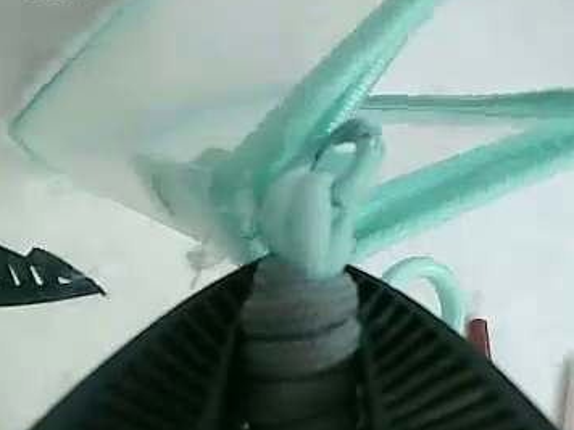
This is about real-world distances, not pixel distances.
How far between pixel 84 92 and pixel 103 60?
0.018 metres

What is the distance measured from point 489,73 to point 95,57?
21.2 centimetres

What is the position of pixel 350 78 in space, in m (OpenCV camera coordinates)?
(0.012, -0.025, 0.133)

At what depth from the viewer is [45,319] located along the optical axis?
306mm

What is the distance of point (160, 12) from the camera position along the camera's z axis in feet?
1.078

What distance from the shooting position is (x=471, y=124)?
0.386 meters

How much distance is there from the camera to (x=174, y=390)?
98 millimetres

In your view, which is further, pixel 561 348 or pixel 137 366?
pixel 561 348

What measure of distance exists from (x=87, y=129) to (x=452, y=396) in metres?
0.248

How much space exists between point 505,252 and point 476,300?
0.107 feet

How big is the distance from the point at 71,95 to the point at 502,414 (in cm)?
26.4

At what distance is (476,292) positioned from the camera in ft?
1.237

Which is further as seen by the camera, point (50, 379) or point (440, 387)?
point (50, 379)

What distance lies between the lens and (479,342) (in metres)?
0.368

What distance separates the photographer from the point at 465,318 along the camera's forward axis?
1.223 feet

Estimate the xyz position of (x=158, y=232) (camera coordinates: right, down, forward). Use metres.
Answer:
(-0.056, 0.008, 0.326)

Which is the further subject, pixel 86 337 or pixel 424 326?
pixel 86 337

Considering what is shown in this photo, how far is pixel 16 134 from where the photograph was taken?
310 millimetres

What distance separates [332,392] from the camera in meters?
0.107

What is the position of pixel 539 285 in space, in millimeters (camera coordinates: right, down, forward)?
(137, 39, 391)

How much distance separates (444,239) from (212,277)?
12.4cm
